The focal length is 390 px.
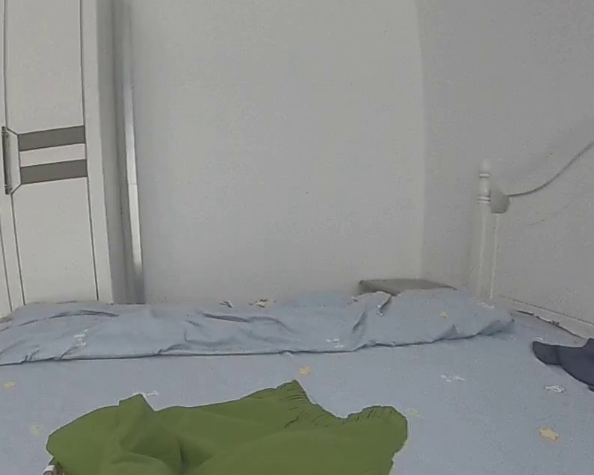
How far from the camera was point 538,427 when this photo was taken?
0.562 meters

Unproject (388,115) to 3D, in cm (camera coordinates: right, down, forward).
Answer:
(50.4, -67.0, 221.1)

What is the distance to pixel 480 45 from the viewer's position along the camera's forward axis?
1.780 meters

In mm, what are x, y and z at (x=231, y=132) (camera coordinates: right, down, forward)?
(-300, -522, 1939)

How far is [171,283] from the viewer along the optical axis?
6.043 ft

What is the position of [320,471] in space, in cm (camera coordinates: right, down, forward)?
(2.3, 15.6, 23.6)

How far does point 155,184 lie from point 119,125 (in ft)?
1.075

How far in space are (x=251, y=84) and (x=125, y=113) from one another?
0.629 metres

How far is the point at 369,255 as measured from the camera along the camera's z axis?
2177mm

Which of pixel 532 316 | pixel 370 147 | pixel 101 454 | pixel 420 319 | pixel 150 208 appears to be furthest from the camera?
pixel 370 147

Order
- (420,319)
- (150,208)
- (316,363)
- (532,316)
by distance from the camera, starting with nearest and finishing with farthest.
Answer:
1. (316,363)
2. (420,319)
3. (532,316)
4. (150,208)

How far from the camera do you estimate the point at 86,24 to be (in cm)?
124.4

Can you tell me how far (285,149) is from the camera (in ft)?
6.648

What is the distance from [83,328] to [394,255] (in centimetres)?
175.9

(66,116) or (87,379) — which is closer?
(87,379)

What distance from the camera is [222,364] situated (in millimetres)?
789

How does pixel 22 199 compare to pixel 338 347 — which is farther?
pixel 22 199

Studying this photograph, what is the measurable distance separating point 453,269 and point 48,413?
77.13 inches

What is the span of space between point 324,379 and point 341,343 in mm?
205

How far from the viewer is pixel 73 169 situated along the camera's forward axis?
123.7cm

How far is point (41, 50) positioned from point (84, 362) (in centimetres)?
116.0

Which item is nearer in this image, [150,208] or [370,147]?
[150,208]

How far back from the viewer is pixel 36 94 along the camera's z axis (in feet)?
3.911
